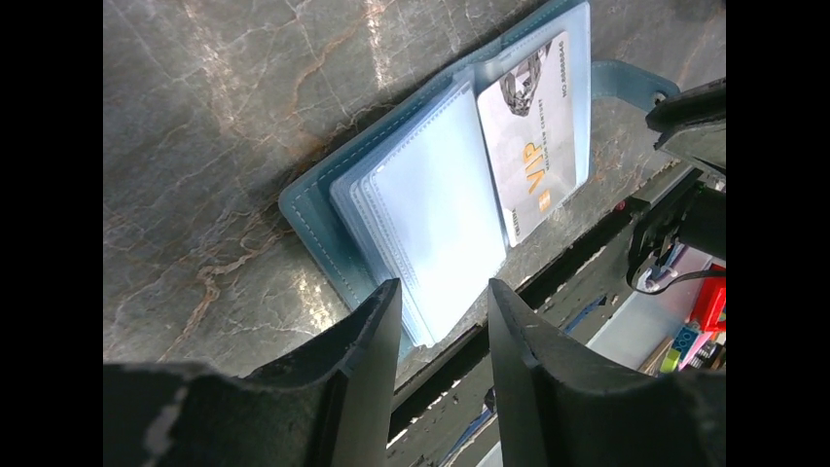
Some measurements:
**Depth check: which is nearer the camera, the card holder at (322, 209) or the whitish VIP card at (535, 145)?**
The card holder

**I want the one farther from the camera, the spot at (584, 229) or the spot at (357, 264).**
The spot at (584, 229)

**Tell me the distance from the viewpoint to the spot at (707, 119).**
Approximately 6.2 inches

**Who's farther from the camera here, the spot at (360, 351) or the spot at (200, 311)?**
The spot at (200, 311)

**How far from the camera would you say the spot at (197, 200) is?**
Approximately 4.5 inches

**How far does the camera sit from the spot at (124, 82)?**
Approximately 3.8 inches

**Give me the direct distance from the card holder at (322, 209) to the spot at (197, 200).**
Approximately 1.3 inches

